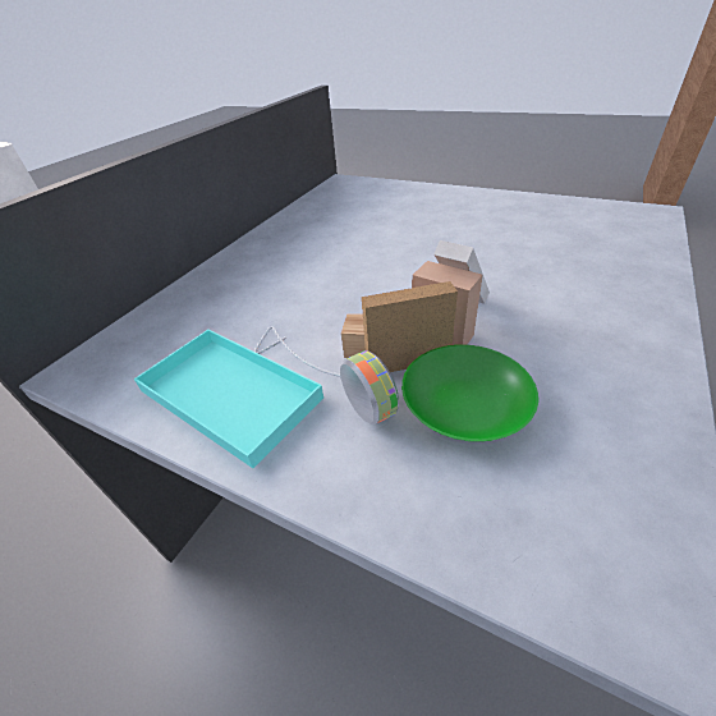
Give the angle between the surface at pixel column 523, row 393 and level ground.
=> 45°
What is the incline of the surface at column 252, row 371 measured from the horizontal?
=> 1°
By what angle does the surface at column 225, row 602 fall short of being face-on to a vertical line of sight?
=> 0°
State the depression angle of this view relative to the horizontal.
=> 42°
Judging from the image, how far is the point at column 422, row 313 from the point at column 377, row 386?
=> 12.3 cm
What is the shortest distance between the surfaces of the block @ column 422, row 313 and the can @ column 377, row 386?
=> 2.2 cm
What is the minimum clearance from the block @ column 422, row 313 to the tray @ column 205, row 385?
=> 7.2 cm
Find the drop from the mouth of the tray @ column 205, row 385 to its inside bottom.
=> 2.2 cm
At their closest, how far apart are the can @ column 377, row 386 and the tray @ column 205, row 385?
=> 2.8 cm
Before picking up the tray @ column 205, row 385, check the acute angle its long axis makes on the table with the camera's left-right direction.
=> 36°
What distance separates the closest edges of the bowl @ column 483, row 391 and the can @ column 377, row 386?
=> 1.0 cm
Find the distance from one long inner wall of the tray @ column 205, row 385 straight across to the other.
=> 12.4 cm
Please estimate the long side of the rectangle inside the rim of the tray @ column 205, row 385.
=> 22.5 cm
